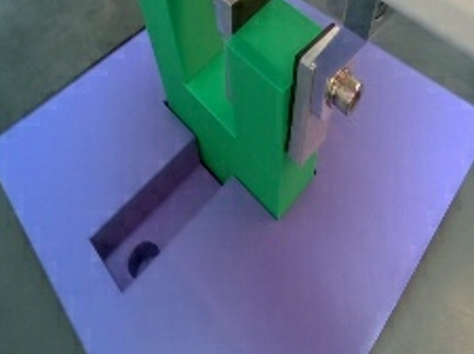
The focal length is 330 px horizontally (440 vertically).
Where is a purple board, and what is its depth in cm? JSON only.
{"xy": [245, 327], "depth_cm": 15.0}
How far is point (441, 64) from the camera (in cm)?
30.7
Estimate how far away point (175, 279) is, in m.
0.163
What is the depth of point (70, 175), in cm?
19.6
